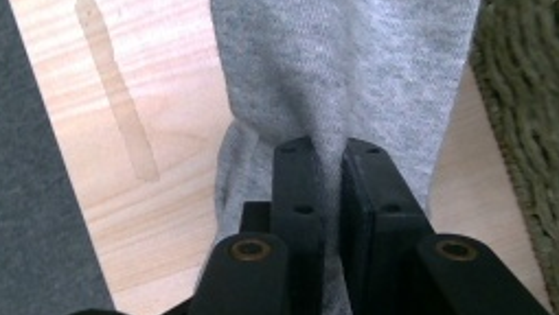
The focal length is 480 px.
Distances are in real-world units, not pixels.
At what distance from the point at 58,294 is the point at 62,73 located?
77.5 cm

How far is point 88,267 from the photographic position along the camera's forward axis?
852mm

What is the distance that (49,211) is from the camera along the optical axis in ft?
2.816

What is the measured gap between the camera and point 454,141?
190mm

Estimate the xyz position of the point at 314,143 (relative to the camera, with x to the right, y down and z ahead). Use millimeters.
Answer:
(8, -3, 113)

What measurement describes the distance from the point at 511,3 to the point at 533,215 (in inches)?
3.19

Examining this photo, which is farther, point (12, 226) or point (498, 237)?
point (12, 226)

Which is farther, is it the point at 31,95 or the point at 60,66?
the point at 31,95

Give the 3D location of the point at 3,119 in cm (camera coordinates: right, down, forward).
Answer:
(-49.4, -6.8, 86.8)

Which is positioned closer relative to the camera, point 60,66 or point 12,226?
point 60,66

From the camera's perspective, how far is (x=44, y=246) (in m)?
0.858

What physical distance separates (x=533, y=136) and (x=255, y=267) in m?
0.130

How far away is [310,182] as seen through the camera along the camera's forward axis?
0.311 ft

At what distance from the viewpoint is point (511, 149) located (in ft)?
0.584

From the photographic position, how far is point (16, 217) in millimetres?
862

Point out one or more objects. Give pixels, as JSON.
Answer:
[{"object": "grey sock", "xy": [345, 38]}]

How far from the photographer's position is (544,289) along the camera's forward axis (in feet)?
0.612

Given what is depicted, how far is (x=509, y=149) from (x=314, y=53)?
0.111 m
